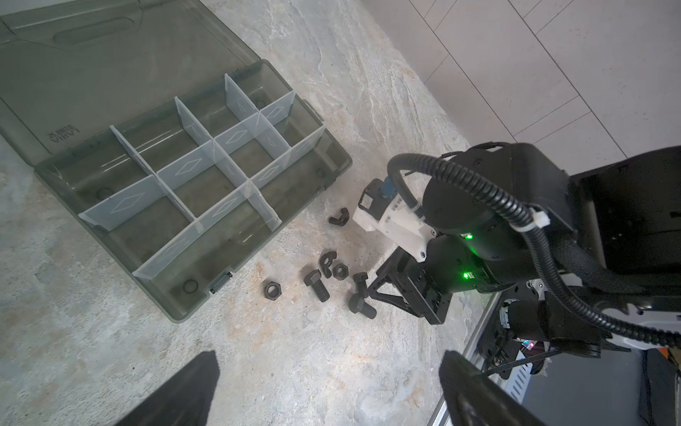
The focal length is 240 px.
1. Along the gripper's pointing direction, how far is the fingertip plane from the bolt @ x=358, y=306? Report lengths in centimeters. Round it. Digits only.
19
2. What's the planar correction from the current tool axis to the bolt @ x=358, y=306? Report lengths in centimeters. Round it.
4 right, then 16 down
